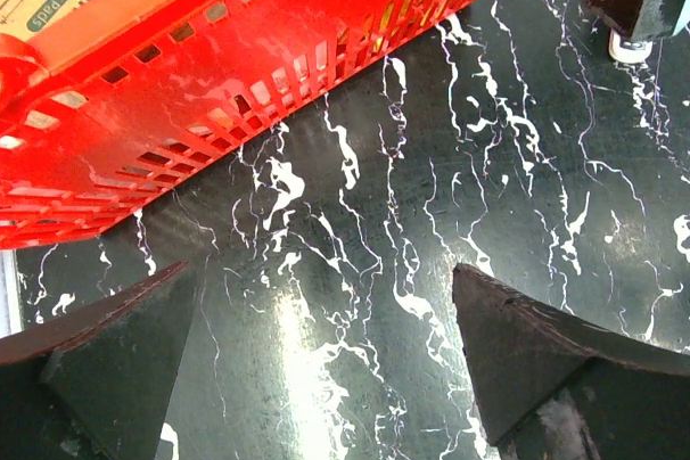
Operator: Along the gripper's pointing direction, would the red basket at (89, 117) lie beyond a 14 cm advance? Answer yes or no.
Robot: no
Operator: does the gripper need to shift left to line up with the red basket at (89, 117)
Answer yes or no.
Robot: yes
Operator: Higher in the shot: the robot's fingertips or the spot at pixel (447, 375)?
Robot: the robot's fingertips
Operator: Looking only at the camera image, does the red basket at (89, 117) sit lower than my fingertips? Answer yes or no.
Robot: no
